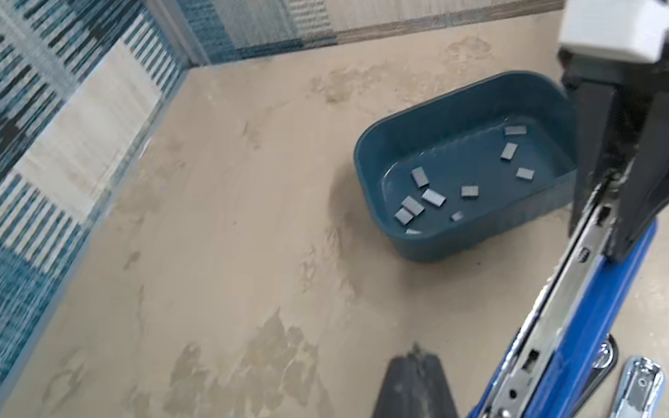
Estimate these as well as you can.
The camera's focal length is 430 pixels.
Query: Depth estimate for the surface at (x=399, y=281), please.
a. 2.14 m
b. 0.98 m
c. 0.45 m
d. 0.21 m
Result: c. 0.45 m
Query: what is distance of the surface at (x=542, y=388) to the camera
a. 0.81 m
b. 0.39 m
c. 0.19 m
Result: c. 0.19 m
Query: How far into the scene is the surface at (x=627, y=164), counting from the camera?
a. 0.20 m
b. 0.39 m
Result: a. 0.20 m
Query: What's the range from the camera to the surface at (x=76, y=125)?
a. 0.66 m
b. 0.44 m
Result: a. 0.66 m
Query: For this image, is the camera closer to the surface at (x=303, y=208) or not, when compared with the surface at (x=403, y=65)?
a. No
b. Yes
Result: b. Yes
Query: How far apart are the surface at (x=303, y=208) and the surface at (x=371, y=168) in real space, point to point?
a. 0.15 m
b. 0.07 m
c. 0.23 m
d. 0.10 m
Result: d. 0.10 m
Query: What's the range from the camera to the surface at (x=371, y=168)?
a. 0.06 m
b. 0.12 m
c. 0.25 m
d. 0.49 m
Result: d. 0.49 m
